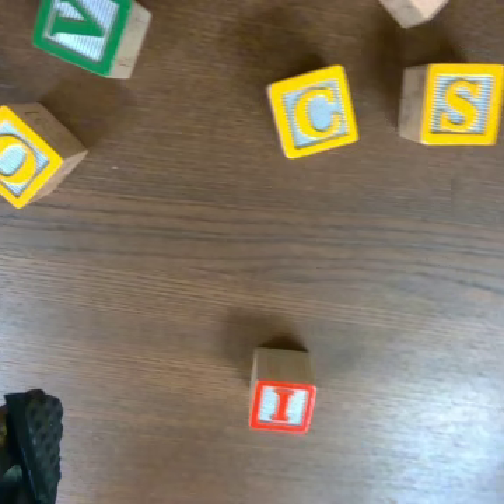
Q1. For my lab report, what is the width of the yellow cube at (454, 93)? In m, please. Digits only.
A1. 0.041

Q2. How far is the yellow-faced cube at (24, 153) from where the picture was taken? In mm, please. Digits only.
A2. 181

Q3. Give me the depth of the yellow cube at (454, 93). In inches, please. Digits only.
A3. 7.2

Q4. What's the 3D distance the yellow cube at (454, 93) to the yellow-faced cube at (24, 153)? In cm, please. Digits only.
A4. 17.4

